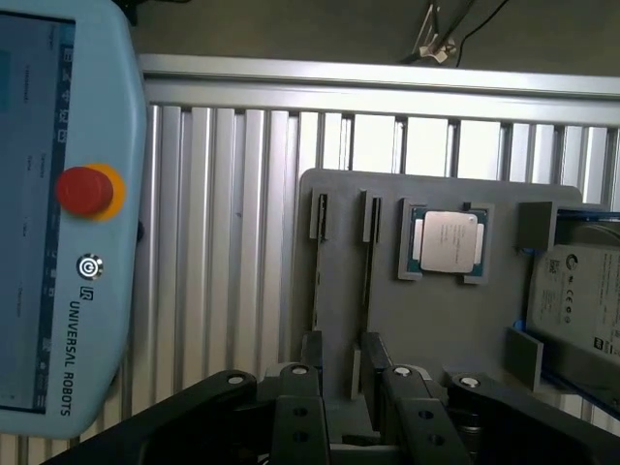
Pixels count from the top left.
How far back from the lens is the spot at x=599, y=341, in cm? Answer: 21.1 cm.
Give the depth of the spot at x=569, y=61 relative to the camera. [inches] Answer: 42.8 in.
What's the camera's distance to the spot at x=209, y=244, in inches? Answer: 11.4 in.
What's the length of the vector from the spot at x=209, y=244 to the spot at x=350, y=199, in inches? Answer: 4.4 in.
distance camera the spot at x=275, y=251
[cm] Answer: 28.9 cm.
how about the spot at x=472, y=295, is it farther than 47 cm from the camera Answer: No.
